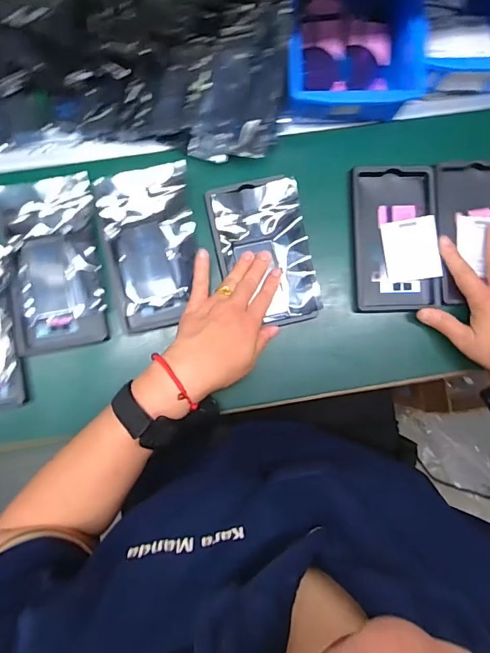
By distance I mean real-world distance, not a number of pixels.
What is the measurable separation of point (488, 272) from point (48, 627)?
495 millimetres

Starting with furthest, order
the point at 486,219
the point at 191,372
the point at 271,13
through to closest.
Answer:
the point at 486,219
the point at 271,13
the point at 191,372

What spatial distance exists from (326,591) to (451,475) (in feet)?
3.424

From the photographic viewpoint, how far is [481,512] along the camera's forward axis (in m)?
1.039

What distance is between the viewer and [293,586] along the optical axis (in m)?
0.231

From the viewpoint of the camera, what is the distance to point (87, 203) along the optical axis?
44.9 cm

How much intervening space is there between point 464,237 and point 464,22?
24.8 centimetres

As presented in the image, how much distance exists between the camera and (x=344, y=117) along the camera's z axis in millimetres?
465

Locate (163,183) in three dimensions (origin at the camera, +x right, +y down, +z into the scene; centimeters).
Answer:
(-8.6, -15.1, 45.0)

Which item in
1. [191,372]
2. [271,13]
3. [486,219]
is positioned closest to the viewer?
[191,372]

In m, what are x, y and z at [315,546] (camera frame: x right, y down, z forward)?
(0.042, 0.132, 0.255)

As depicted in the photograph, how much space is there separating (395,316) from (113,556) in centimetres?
36.6

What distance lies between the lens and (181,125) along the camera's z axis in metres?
0.443

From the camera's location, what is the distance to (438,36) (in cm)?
49.3

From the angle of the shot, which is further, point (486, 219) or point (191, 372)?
point (486, 219)

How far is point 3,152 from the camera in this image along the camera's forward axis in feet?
1.529

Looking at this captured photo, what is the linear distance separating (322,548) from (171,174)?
37.3cm

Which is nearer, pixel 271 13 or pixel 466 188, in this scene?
pixel 271 13

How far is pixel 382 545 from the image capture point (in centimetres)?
25.6

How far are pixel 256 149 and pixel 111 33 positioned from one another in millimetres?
187

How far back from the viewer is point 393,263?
18.77 inches

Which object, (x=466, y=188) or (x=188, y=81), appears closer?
(x=188, y=81)

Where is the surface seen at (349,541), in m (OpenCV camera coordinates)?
(0.064, 0.131, 0.259)
